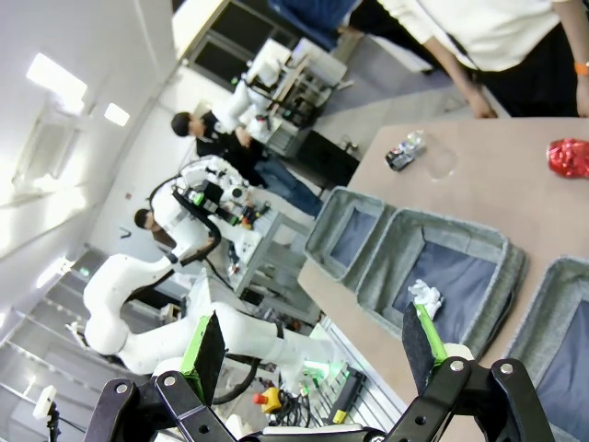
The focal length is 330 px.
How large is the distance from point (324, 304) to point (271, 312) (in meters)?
1.851

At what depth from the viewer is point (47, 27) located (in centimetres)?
153.7

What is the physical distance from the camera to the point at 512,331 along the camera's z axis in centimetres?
41.1

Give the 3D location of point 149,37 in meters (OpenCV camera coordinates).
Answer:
(-1.883, -2.503, 3.616)

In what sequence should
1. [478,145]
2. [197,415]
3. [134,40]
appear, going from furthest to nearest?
[134,40] → [478,145] → [197,415]

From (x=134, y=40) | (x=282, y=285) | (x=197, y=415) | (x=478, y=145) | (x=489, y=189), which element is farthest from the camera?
(x=134, y=40)

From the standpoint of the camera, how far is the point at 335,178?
255.3 cm

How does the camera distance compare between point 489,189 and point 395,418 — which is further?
point 395,418

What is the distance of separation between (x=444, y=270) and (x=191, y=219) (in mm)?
690

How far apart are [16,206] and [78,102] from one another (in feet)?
3.896

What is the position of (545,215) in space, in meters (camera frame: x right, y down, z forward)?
(0.407, -0.024, 0.440)

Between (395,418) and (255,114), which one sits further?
(255,114)

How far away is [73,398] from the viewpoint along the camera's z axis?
2796 millimetres

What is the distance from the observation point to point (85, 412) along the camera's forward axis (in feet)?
9.081

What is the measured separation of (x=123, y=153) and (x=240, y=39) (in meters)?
3.143

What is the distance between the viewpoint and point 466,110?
82.13 inches

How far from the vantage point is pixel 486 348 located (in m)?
0.435

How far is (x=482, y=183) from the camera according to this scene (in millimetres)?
599

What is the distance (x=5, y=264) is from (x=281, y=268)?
2.691m

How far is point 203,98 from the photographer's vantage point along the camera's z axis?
6085 millimetres

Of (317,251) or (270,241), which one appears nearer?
(317,251)

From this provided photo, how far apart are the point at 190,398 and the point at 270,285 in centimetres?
235.6

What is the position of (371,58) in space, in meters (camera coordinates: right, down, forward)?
(1.082, -2.396, 4.238)
